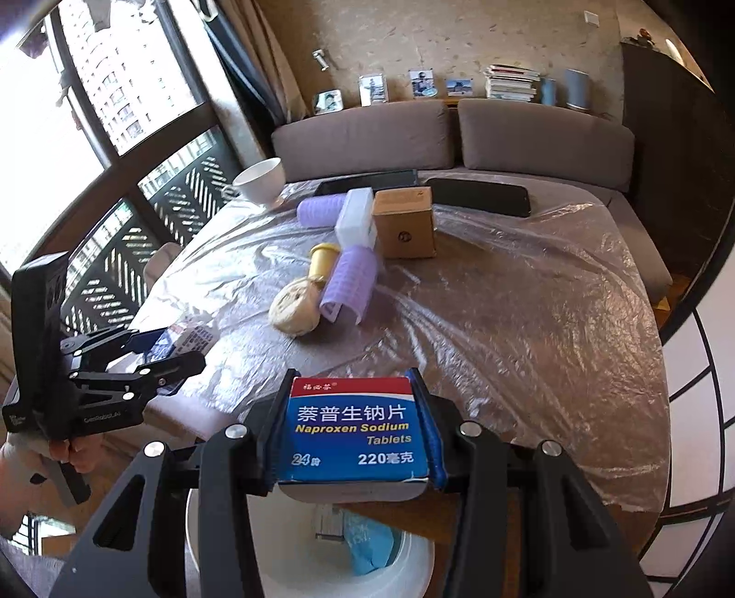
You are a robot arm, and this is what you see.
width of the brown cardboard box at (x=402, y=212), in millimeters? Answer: 55 millimeters.
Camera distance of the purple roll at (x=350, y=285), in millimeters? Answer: 246 millimeters.
